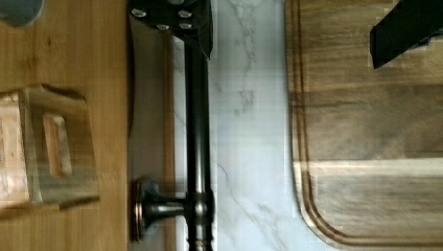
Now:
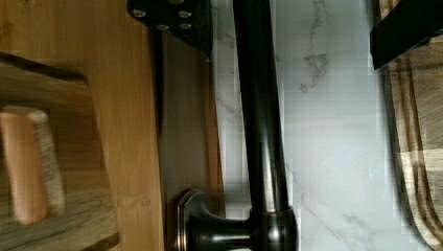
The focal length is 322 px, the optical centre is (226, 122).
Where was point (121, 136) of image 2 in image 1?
[105, 135]
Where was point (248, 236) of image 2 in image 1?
[182, 208]
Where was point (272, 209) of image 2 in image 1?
[199, 191]
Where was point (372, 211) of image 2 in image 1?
[276, 203]
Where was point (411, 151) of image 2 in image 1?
[301, 161]
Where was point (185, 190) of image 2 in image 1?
[144, 175]
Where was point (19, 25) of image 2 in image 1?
[43, 60]
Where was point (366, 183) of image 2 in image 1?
[274, 183]
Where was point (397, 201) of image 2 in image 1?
[293, 196]
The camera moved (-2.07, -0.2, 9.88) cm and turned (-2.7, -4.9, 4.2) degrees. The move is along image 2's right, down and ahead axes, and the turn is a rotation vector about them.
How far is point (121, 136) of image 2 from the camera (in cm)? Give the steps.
Match in image 1: (105, 135)
Lens distortion: small
Corrected for the turn = (105, 135) rotated by (2.7, 4.9, -4.2) degrees = (136, 127)
Shift in x = 136 - 121 = 15 px
Pixels from centre = 136 - 226 = -90 px
Depth = (focal length * move right - pixels from centre * move ahead) / shift = (322 * (-2.07) - (-90) * 9.88) / 15 = (-666.54 - (-889.2)) / 15 = 222.66 / 15 = 14.8 cm
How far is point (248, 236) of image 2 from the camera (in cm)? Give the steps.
Match in image 1: (182, 208)
Lens distortion: small
Corrected for the turn = (182, 208) rotated by (2.7, 4.9, -4.2) degrees = (216, 193)
Shift in y = 193 - 236 = -43 px
Pixels from centre = 193 - 122 = 71 px
Depth = (focal length * move down - pixels from centre * move ahead) / shift = (322 * (-0.2) - 71 * 9.88) / (-43) = (-64.4 - 701.48) / (-43) = -765.88 / (-43) = 17.8 cm
